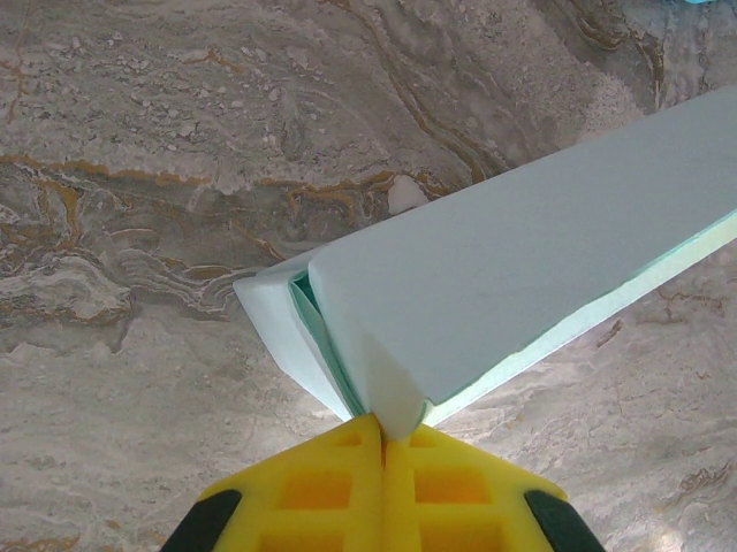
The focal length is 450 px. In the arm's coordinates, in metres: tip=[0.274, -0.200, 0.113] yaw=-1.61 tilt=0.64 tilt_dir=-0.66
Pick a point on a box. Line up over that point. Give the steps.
Box: at (518, 265)
Where the gripper would land: (283, 375)
Error right in the image ~ 0.019 m
Error up in the image ~ 0.037 m
Image right, in the arm's axes = (cos(yaw), sin(yaw)) = (cos(-1.61), sin(-1.61)) = (-0.039, -0.999)
Image up, in the arm's axes = (-sin(yaw), cos(yaw)) = (0.999, -0.039)
Move = error right * image right + error up * image up = 0.019 * (-0.039, -0.999) + 0.037 * (0.999, -0.039) = (0.036, -0.020) m
Target = tip + move = (0.274, -0.200) + (0.036, -0.020) = (0.310, -0.220) m
Distance to move = sqrt(0.036**2 + (-0.020)**2) = 0.041 m
Lined up before moving (within 0.02 m)? 0.041 >= 0.02, so no
